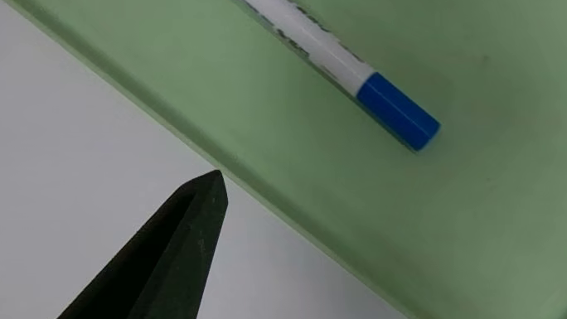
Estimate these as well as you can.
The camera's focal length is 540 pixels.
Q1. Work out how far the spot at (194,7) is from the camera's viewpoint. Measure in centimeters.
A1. around 27.9 centimeters

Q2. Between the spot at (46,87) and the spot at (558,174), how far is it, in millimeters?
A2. around 255 millimeters

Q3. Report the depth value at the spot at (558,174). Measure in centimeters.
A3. around 23.1 centimeters

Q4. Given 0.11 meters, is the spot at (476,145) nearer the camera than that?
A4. no

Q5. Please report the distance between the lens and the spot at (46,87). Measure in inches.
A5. around 11.8 inches

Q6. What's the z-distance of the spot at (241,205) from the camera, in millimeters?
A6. around 269 millimeters

